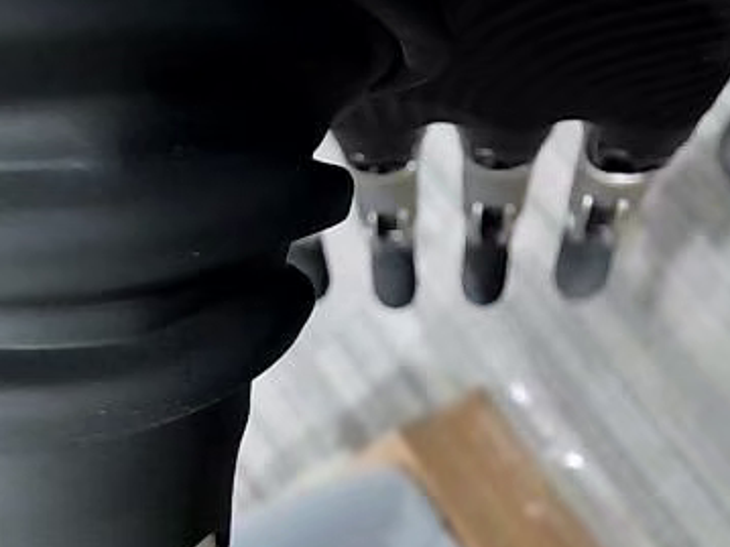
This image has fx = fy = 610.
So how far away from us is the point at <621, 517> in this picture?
~554 mm.
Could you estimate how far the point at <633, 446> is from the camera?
~547 mm.
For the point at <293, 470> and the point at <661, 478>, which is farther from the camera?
The point at <293, 470>.
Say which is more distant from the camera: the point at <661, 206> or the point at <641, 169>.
The point at <661, 206>.
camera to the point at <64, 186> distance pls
~51 mm.
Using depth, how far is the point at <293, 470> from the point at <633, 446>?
~392 mm.
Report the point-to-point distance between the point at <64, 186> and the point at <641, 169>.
~107 mm.
